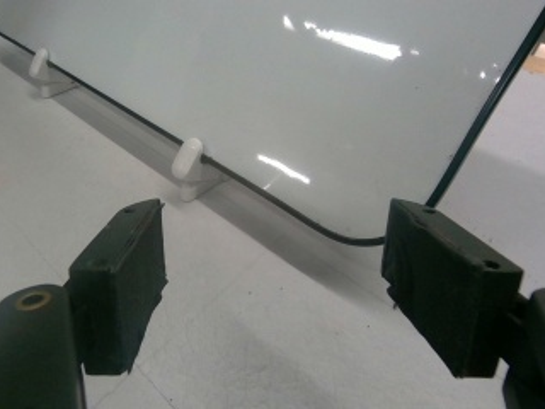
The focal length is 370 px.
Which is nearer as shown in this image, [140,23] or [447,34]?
[447,34]

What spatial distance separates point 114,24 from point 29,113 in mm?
98

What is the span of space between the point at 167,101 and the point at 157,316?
0.116 m

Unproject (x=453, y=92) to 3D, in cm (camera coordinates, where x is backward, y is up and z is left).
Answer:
(-14.3, 4.2, -6.7)

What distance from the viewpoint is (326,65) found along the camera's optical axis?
0.540 feet

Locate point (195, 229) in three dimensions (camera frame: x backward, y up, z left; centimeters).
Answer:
(-19.3, -1.3, 4.1)

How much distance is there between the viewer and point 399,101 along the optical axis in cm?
15.1

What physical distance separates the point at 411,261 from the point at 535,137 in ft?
0.772

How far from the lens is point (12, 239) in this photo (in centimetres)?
18.0

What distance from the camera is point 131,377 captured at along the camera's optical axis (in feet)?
0.456

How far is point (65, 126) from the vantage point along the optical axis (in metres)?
0.250

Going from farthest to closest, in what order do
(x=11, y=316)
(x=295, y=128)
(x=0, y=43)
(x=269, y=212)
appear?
(x=0, y=43) > (x=269, y=212) > (x=295, y=128) > (x=11, y=316)

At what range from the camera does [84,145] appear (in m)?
0.237

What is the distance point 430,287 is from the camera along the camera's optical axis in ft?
0.282

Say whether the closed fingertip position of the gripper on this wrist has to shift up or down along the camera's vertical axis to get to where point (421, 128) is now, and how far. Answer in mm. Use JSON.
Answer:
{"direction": "up", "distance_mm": 36}

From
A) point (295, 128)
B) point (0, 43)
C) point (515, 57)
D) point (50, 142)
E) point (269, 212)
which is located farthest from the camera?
point (0, 43)

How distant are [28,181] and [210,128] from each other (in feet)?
0.391

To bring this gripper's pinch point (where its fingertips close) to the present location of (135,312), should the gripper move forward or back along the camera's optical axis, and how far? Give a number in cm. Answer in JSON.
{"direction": "back", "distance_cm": 3.8}

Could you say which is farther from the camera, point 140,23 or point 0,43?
point 0,43

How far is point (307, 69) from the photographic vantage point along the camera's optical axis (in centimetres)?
16.8

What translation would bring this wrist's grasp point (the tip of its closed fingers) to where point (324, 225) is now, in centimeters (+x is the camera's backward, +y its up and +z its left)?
(-5.1, -0.3, -2.3)

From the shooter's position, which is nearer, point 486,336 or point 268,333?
point 486,336

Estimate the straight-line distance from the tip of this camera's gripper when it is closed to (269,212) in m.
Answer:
0.092

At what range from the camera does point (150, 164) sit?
0.227 meters

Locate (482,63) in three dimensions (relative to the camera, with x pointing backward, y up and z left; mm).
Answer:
(-140, 51, -76)

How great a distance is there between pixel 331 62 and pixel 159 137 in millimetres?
133

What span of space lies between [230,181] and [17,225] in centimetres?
11.9
